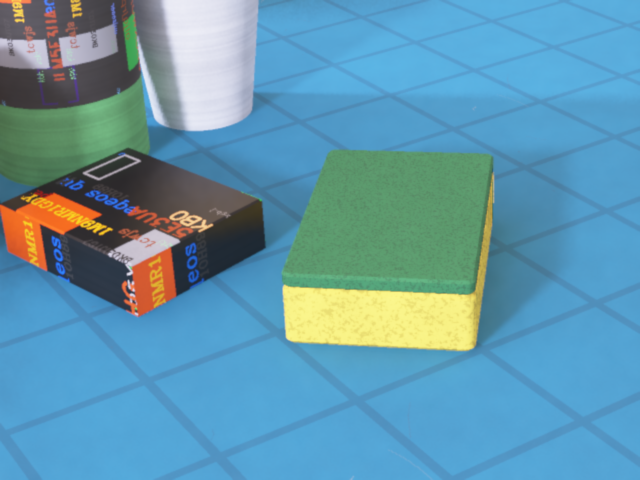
Query: 16 in: is the box at (134, 229) farther than that from the camera?
Result: Yes.
Query: 10 in: is the sponge at (392, 251) farther than that from the camera?
Result: Yes.
Query: 10 in: is the point at (225, 420) farther than that from the camera?
Result: Yes.
Query: 18 in: is the point at (354, 35) farther than that from the camera?
Result: Yes.
Query: 55 in: is the point at (172, 38) farther than that from the camera?
Result: No.
Query: 75 in: is the point at (260, 45) farther than that from the camera?
Result: No.
Query: Relative to the camera, is the point at (468, 235) nearer than the point at (98, 138)?
Result: Yes.
